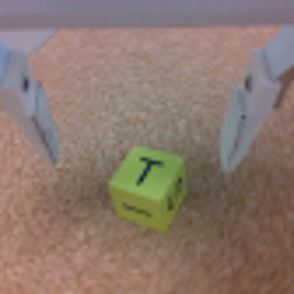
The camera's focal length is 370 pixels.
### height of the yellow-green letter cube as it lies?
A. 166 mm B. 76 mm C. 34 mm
C.

